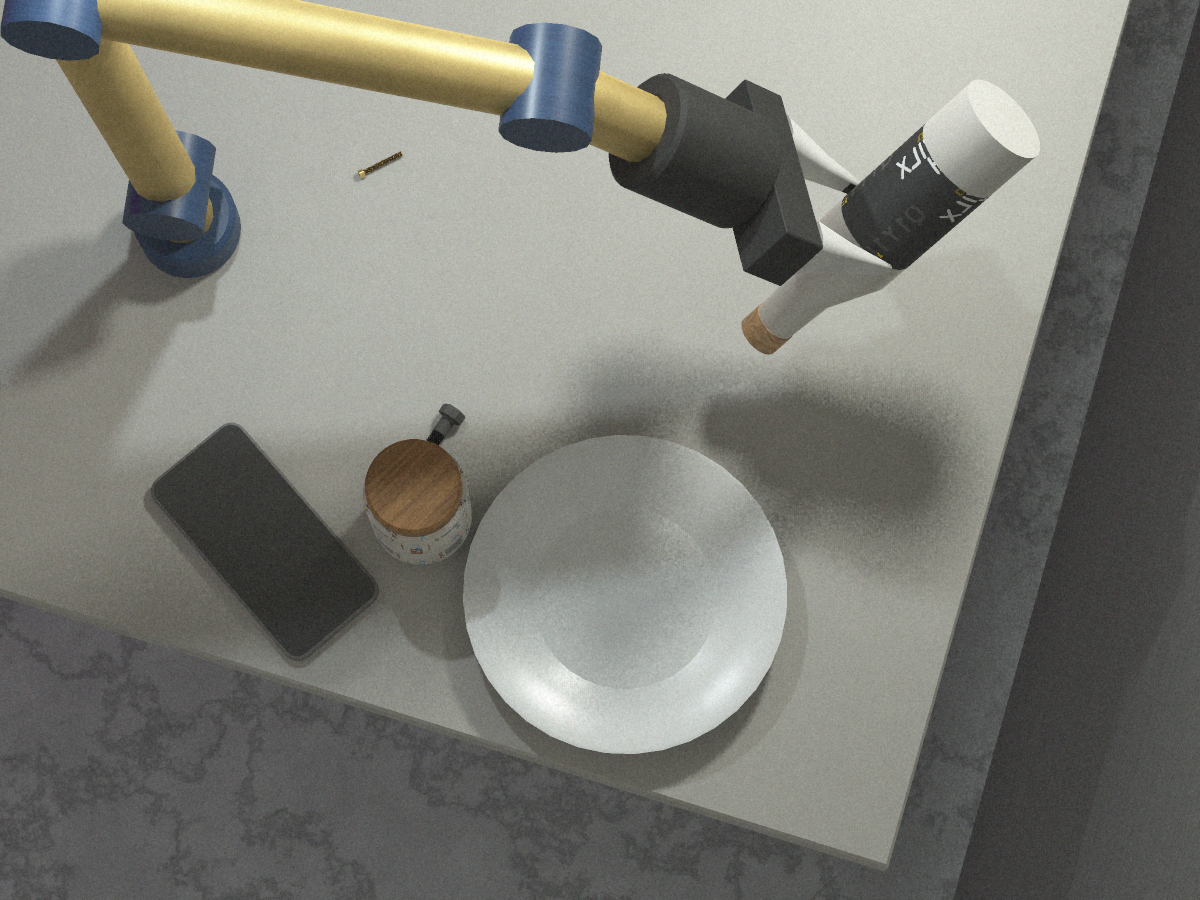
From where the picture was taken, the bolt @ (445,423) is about 1.7 m away.
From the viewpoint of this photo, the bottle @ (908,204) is 1.6 m away.
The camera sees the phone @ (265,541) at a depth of 1.7 m.
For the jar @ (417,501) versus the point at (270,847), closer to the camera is the jar @ (417,501).
